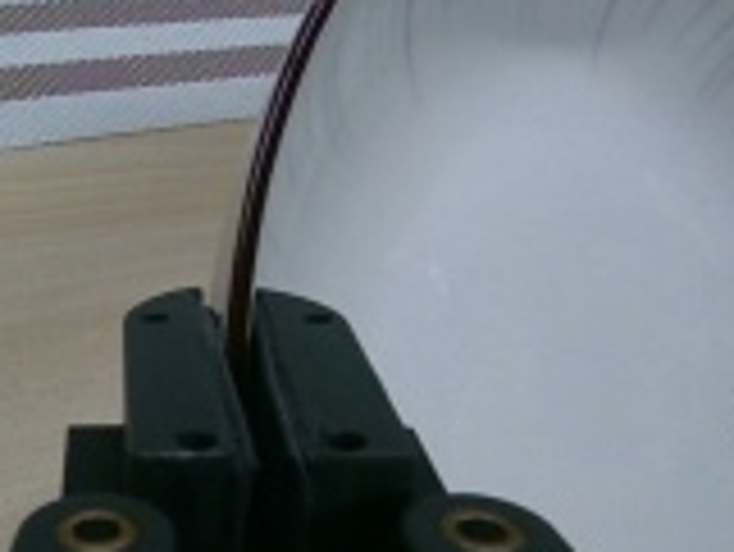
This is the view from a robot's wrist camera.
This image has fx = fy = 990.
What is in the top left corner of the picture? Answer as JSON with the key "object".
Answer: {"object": "striped cloth or mat"}
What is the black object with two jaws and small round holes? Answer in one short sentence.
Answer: It is a gripper.
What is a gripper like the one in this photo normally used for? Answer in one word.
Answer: Grasping
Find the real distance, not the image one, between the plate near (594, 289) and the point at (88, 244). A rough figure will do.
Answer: 10 cm
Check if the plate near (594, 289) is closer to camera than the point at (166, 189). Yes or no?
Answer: yes
